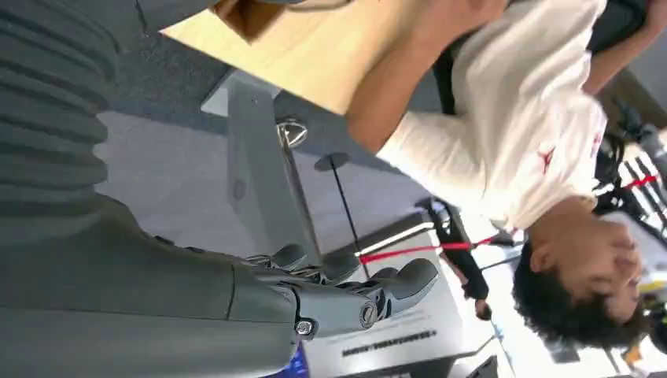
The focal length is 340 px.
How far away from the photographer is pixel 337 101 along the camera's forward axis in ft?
2.313

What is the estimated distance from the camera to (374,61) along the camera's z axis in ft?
2.017

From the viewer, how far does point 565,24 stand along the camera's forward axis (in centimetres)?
70.9

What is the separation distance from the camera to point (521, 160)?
0.680m

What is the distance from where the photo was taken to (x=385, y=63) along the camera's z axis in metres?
0.602
